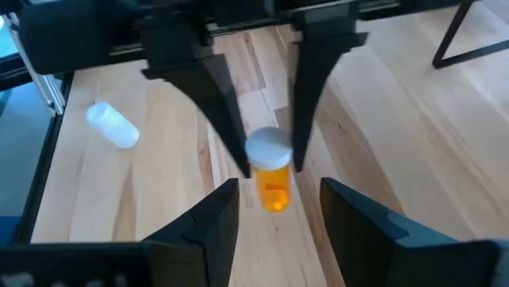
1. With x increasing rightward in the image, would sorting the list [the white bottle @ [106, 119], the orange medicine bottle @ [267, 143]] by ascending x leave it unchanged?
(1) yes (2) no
1
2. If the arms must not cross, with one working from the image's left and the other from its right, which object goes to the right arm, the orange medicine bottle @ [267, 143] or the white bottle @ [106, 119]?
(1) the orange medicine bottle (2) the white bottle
1
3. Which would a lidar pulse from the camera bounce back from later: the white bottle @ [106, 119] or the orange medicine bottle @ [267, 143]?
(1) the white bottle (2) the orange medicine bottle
1
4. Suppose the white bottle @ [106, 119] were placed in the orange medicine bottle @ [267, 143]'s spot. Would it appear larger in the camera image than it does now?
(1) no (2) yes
2
